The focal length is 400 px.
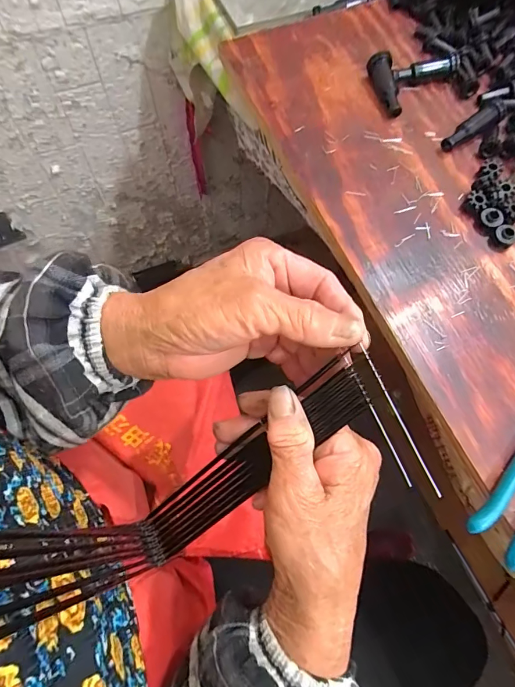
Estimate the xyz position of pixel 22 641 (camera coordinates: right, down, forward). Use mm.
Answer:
(-93, 118, 158)

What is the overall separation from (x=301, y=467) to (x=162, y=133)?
78.0 cm

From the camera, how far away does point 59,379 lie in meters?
0.212

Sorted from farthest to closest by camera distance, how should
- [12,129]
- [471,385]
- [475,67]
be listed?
1. [12,129]
2. [475,67]
3. [471,385]

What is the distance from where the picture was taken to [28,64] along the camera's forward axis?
1.929 ft

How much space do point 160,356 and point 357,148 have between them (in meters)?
0.296

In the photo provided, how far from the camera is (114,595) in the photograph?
0.248m

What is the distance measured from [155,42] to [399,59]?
15.92 inches

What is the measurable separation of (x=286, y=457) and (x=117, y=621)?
5.89 inches

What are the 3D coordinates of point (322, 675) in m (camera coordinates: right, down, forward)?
(0.032, 0.166, 0.199)

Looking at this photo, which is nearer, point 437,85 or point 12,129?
point 437,85

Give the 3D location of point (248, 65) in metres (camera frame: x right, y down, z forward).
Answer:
(-0.010, -0.298, 0.428)

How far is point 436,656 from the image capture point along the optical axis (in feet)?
1.468

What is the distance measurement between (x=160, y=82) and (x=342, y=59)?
0.403 meters

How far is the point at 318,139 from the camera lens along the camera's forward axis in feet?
1.258

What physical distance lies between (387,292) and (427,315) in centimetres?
3.6

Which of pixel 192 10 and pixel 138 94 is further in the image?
pixel 138 94

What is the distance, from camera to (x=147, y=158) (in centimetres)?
82.6

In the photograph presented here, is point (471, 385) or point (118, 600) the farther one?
point (471, 385)

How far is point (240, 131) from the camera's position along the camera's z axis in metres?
0.661

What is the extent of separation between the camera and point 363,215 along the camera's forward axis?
0.351 metres

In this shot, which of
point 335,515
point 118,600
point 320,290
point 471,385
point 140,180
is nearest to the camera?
point 335,515

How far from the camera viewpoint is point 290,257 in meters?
0.222
